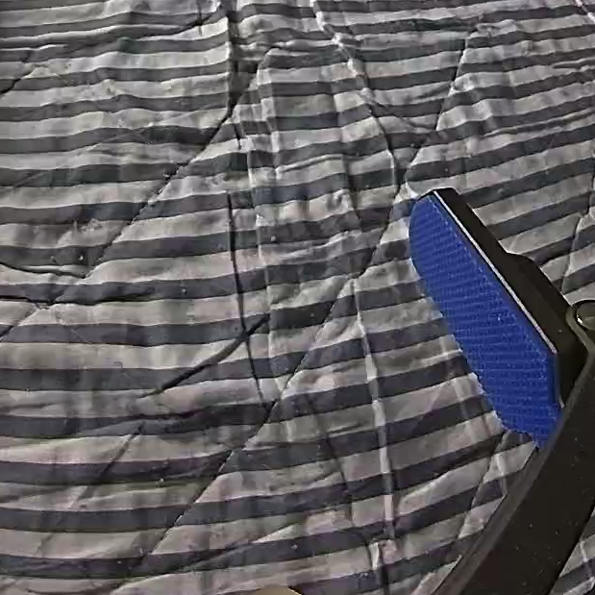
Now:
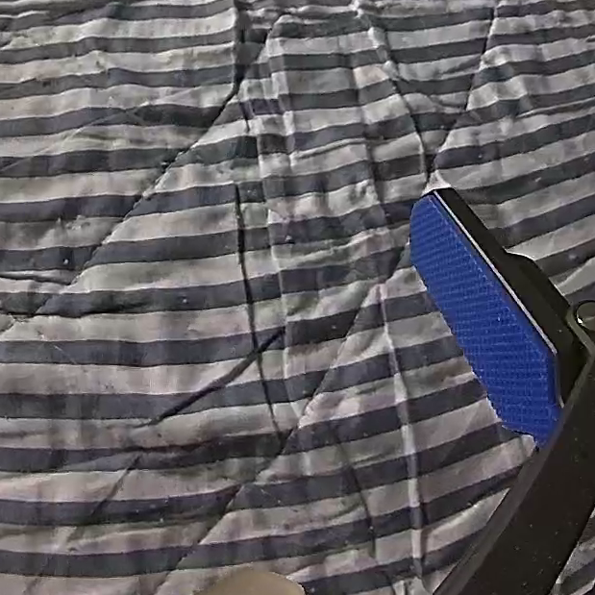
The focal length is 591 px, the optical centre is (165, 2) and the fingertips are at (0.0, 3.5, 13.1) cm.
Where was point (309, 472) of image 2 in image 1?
[290, 439]
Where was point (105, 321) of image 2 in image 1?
[115, 308]
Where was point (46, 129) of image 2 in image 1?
[64, 146]
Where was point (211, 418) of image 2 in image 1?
[205, 389]
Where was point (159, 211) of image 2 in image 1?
[161, 216]
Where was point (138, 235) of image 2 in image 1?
[144, 235]
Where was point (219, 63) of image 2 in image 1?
[215, 91]
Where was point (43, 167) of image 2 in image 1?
[62, 178]
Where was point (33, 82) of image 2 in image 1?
[52, 106]
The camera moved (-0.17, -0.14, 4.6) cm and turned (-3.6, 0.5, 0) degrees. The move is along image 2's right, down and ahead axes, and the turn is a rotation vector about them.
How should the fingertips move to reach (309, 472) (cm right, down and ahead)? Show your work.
Match in image 1: (290, 439)
Lens distortion: too large to triangulate
Depth by eye: about 16.7 cm
Right of the camera: about 5.5 cm
Down from the camera: about 17.9 cm
Offset = (right, down, depth) - fingertips = (5.5, 17.9, 16.7) - (0.0, 3.5, 13.1) = (5.5, 14.4, 3.6) cm
Between the fingers? no
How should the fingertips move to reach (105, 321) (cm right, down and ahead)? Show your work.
Match in image 1: (115, 308)
Lens distortion: significant, but it mostly cancels in the depth
Without the rotation = (115, 308) rotated by (3.6, -0.5, 0) degrees = (111, 263)
Parallax in y = 263 - 321 = -58 px
Pixels from centre = 263 - 2 = 261 px
Depth = (focal length * move down - pixels from centre * move ahead) / parallax = (591 * (-0.14) - 261 * 4.6) / (-58) = (-82.74 - 1200.6) / (-58) = -1283.34 / (-58) = 22.1 cm
Right of the camera: about -2.5 cm
Down from the camera: about 13.4 cm
Offset = (right, down, depth) - fingertips = (-2.5, 13.4, 22.1) - (0.0, 3.5, 13.1) = (-2.5, 9.9, 9.0) cm
Between the fingers? no
